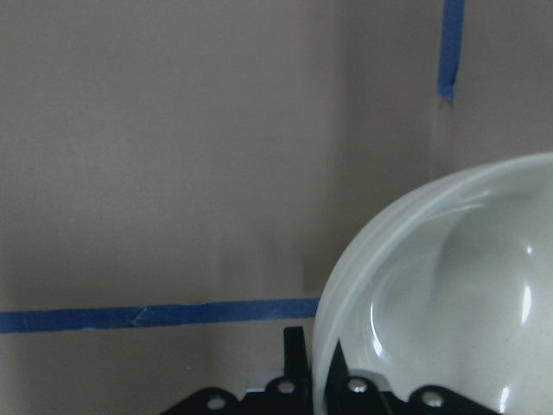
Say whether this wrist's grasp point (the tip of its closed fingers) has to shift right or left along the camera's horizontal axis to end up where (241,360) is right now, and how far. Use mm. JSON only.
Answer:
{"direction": "left", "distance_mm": 30}

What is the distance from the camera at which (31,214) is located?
16.6 centimetres

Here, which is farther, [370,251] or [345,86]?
[345,86]

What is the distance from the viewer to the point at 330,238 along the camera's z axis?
186 mm

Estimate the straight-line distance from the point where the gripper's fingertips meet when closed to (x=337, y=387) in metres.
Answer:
0.046

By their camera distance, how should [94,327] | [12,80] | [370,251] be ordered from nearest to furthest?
[370,251] < [12,80] < [94,327]

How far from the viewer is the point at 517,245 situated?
0.185m

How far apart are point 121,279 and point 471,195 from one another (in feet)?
0.511

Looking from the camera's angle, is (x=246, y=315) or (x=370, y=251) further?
(x=246, y=315)

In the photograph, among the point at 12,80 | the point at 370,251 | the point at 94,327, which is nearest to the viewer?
the point at 370,251

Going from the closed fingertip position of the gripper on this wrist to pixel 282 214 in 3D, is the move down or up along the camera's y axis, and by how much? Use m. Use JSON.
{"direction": "up", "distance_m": 0.055}

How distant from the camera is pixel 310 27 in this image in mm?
168

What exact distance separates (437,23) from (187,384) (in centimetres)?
19.9

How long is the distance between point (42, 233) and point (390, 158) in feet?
0.507

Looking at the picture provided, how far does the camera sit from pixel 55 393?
18.1cm

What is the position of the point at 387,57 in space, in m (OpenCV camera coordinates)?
(0.047, -0.066, 0.175)

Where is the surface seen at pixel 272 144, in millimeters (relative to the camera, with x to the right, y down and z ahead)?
(-3, -28, 175)

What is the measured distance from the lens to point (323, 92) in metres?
0.174

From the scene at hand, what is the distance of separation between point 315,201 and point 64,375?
13.8cm

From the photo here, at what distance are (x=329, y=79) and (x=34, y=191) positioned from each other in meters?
0.132

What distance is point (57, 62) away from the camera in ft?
0.517

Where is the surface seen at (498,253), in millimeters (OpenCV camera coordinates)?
(104, 21, 188)

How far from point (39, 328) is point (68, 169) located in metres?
0.072

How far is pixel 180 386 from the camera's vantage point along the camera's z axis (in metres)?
0.189

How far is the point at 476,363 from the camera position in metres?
0.195

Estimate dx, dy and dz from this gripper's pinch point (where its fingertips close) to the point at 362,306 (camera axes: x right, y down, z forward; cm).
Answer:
(2.7, -1.2, 2.7)

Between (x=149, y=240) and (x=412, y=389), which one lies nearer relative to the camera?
(x=149, y=240)
